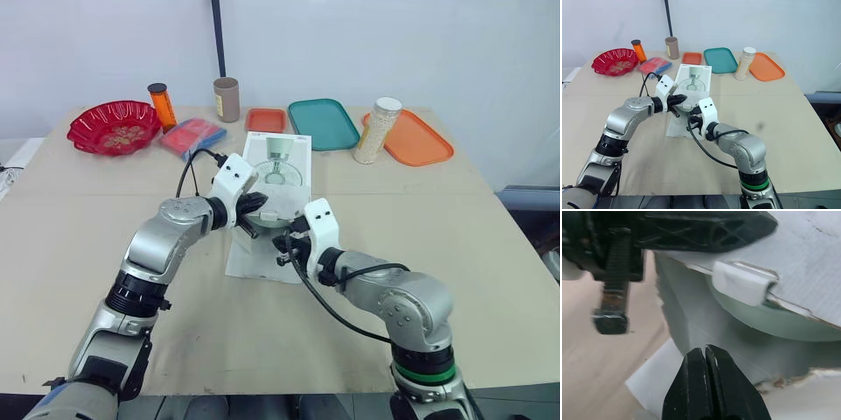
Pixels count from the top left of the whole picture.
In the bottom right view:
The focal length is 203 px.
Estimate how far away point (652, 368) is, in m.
0.219
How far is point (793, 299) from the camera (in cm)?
8.9
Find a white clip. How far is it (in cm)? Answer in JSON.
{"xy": [743, 283], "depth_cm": 9.8}
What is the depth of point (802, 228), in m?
0.113
